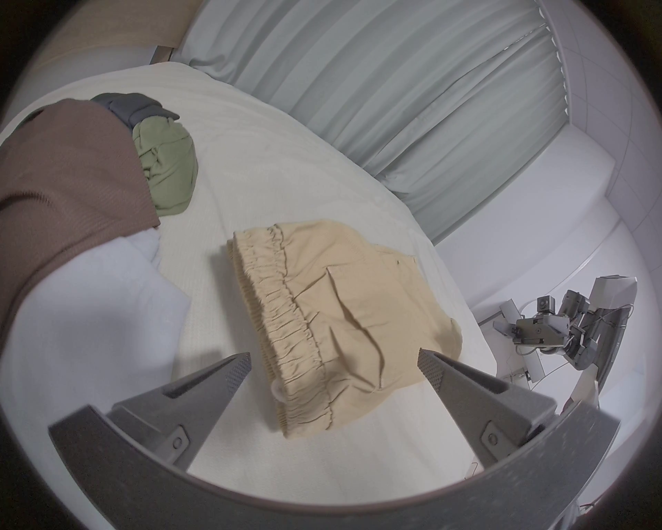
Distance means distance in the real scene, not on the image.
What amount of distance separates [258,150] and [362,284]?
13.01 inches

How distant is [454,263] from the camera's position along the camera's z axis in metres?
1.845

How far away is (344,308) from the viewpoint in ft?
0.503

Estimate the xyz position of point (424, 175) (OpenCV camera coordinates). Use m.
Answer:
(0.763, -0.736, 1.264)

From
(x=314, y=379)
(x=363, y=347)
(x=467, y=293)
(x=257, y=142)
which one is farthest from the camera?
(x=467, y=293)

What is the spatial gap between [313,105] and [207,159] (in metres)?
0.967

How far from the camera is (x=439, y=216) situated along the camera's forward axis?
1.657 m

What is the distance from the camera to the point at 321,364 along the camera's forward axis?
0.106 metres

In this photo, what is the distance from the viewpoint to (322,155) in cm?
61.3

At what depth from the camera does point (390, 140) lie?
1.032m

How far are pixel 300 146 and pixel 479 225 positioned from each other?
210.0 cm

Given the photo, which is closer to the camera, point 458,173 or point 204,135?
point 204,135

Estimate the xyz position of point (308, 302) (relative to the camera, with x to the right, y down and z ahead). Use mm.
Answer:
(-16, 27, 130)

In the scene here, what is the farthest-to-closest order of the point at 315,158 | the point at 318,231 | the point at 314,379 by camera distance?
the point at 315,158
the point at 318,231
the point at 314,379

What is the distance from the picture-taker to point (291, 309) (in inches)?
4.55

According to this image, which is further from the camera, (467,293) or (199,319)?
(467,293)

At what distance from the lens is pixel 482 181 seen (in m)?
1.327

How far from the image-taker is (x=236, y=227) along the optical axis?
0.181m

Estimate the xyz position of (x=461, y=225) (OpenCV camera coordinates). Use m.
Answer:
(1.533, -0.473, 1.786)

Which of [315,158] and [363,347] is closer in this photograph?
[363,347]

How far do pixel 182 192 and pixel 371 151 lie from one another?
4.222ft

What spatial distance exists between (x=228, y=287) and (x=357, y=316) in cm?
11.5

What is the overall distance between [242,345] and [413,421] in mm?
227
